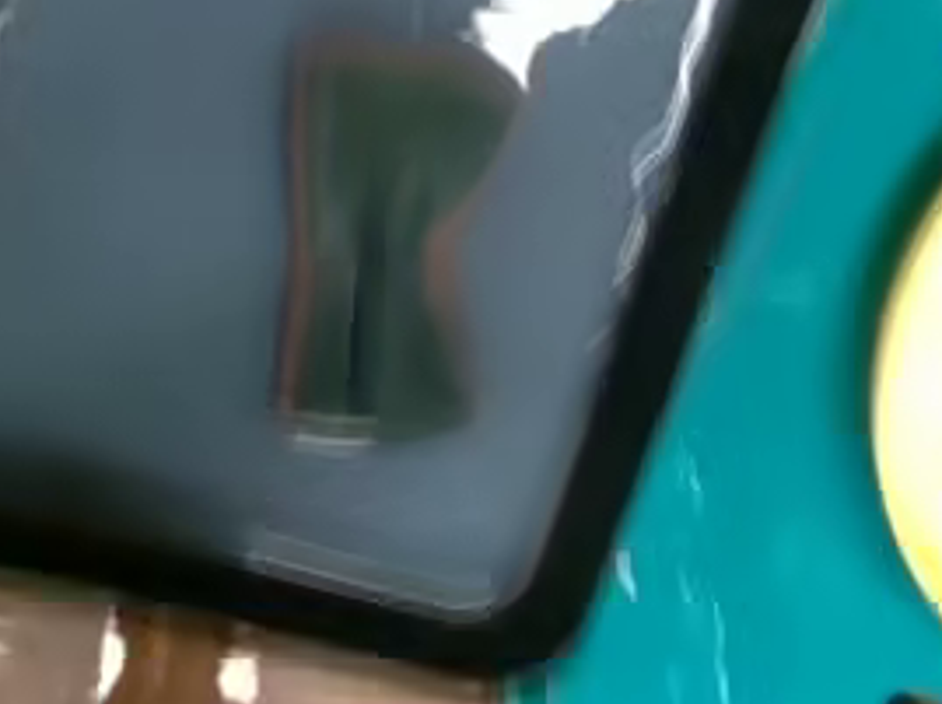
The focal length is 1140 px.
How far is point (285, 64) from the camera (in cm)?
27.6
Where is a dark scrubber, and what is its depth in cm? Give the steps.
Position in the image: (404, 106)
Edge pixels: (383, 439), (408, 48)
Size in the image = sqrt((408 - 383)^2 + (439 - 48)^2) = 392 px
True size ≈ 10.0 cm
Depth = focal length * true size / size in the image = 1140 * 10.0 / 392 = 29.1 cm
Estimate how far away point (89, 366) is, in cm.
29.3
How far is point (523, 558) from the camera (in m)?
0.312
